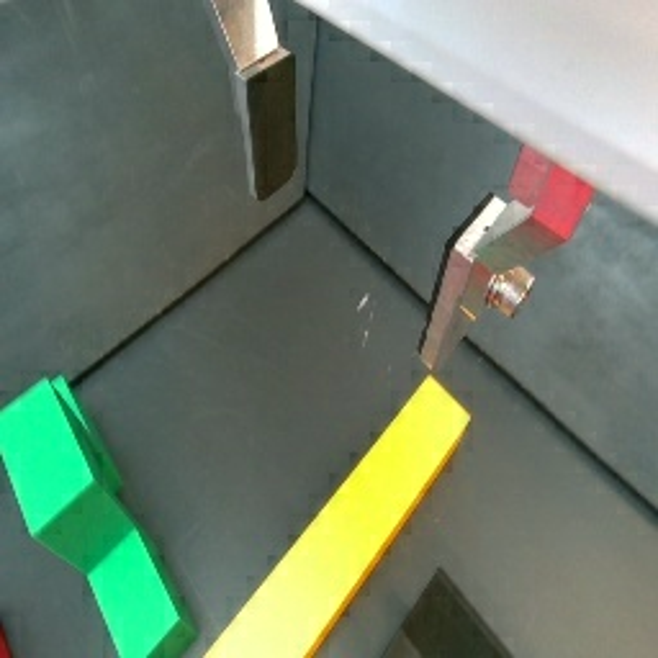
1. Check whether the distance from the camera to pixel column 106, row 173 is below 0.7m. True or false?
true
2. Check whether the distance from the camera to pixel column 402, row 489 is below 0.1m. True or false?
false
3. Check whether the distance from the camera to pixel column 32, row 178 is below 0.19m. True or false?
false
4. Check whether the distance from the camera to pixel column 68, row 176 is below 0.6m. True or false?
true
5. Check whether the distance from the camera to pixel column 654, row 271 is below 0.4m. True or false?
true
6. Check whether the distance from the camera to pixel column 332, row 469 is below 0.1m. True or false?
false
